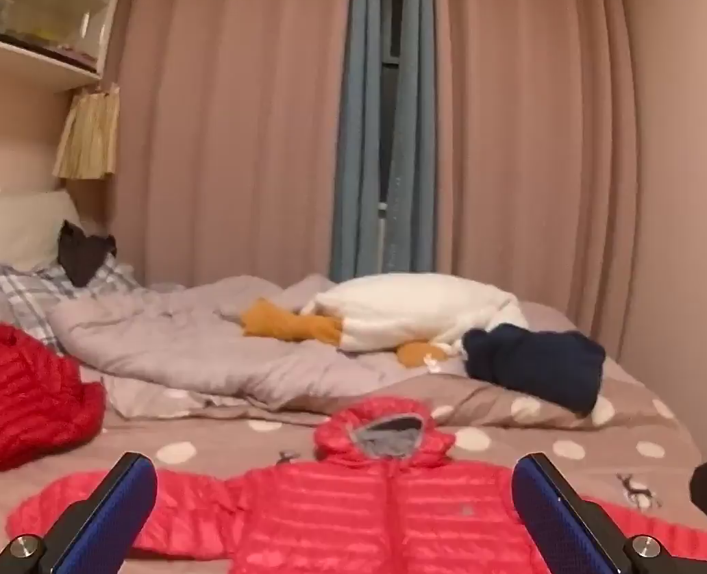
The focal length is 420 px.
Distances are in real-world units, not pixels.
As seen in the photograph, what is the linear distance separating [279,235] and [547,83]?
3.975 feet

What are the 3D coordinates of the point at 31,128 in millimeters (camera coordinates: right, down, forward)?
(-1325, -719, 1311)

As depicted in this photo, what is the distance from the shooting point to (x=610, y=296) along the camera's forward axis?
1504 mm

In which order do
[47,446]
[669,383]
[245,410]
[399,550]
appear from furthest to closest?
[669,383], [245,410], [47,446], [399,550]

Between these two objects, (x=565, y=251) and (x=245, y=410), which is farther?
(x=565, y=251)

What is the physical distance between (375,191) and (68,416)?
124.2cm

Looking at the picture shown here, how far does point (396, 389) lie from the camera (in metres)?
0.771

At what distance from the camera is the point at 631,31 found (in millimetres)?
1316

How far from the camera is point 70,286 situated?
1.132 metres

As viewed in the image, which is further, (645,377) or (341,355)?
(645,377)

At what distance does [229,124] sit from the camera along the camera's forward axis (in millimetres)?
1543

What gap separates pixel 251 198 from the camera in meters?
1.589

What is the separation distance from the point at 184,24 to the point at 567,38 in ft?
5.173

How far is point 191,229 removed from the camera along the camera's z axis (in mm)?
1622

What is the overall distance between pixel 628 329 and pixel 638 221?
17.69 inches

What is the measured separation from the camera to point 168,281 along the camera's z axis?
1655 mm

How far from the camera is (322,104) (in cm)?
149.8

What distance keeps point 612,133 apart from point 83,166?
2.129m

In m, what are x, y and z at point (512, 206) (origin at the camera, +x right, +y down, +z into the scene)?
(0.591, -0.309, 1.487)

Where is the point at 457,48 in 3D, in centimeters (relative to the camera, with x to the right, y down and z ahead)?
(40.2, -93.2, 142.3)

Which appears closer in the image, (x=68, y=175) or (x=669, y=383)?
(x=669, y=383)

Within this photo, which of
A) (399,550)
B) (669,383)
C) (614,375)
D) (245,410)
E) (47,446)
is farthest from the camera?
(669,383)

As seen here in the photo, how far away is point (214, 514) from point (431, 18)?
1693mm
